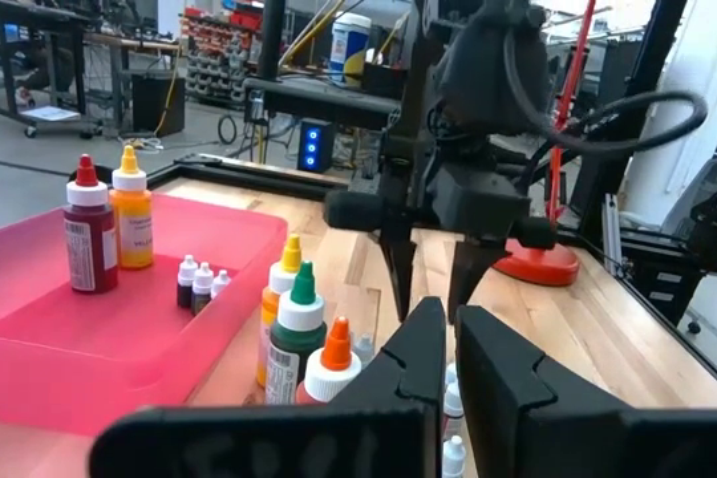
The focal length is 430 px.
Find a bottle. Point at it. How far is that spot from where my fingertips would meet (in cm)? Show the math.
Where the fingertips would meet: pixel (455, 317), depth ~ 11.0 cm
Bottle: pixel (88, 213), depth ~ 36.7 cm
Forward = object depth - fingertip depth = 36.7 - 11.0 = 25.7 cm
Right of the fingertips ~ -29.3 cm
Down from the fingertips ~ -4.4 cm
Straight-line distance = sqrt(forward**2 + right**2 + down**2) = sqrt(25.7**2 + (-29.3)**2 + (-4.4)**2) = 39.2 cm
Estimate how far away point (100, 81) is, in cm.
366.7
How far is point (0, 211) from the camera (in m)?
2.165
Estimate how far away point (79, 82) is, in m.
3.438
